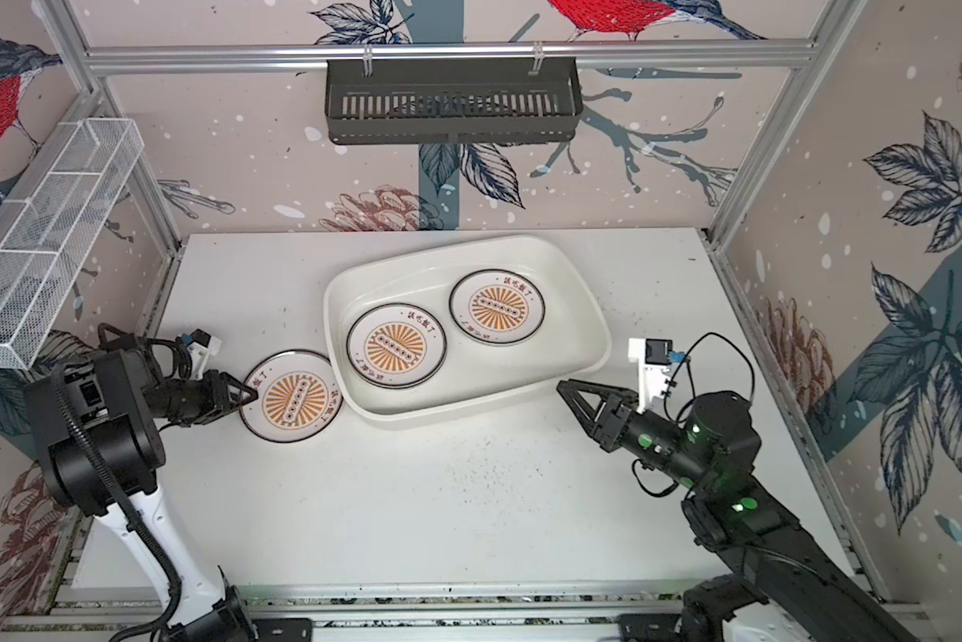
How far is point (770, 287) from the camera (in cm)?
109.6
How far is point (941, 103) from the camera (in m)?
0.715
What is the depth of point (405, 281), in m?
1.102
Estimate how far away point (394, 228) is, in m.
1.268
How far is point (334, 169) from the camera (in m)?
1.152
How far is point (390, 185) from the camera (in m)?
1.189
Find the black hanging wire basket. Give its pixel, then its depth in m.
(368, 100), 0.954 m
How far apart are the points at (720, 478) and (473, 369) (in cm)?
47.4
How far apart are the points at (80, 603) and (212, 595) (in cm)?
32.4
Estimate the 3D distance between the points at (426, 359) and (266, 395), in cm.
28.5
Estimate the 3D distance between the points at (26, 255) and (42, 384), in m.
0.310
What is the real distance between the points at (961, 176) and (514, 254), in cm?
62.0
